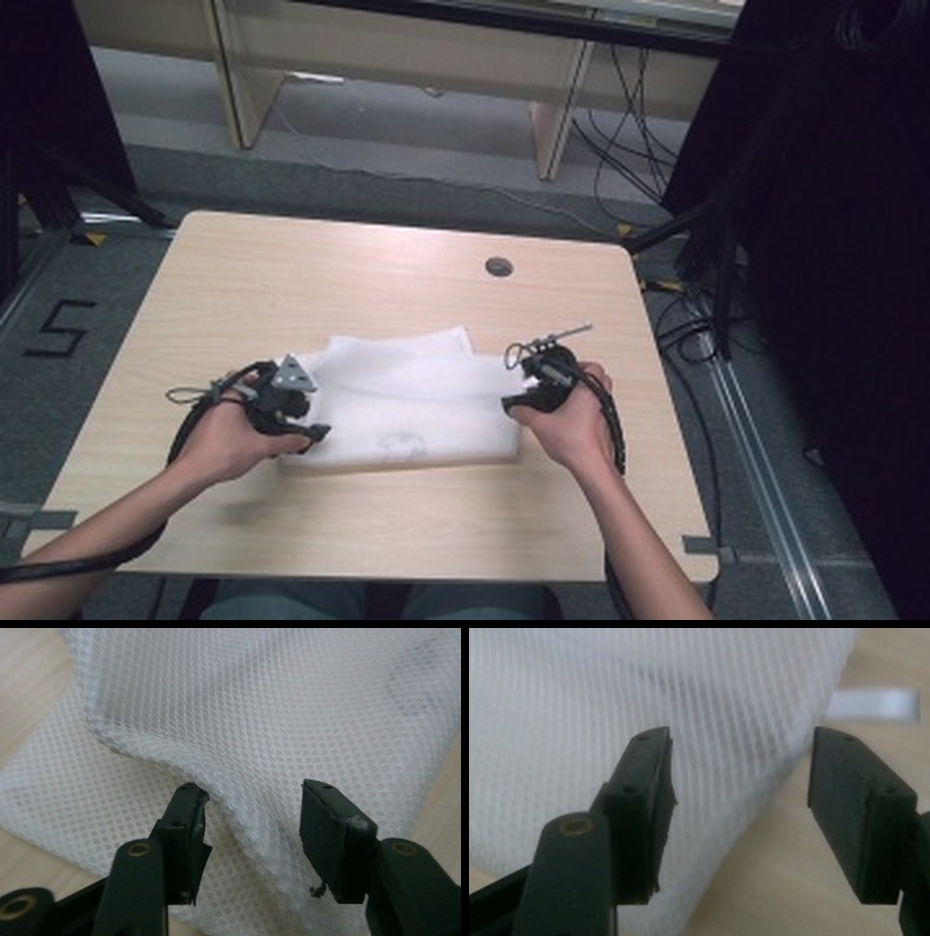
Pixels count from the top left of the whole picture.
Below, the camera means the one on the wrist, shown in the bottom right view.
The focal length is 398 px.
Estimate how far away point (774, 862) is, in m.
0.16
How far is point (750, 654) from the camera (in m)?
0.16
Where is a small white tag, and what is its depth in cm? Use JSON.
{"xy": [874, 705], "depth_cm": 16.6}
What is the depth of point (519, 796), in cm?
15.7
